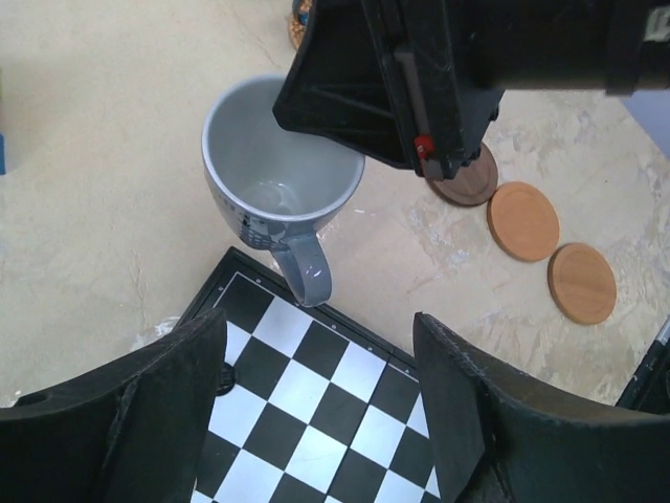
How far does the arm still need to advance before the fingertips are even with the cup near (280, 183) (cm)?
10.2cm
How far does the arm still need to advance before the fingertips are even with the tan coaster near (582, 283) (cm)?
18.9cm
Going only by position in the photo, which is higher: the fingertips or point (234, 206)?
Point (234, 206)
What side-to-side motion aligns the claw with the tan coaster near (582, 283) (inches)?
Right: 10.7in
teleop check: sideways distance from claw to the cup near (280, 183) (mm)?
Left: 26mm
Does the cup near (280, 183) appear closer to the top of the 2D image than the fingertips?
Yes
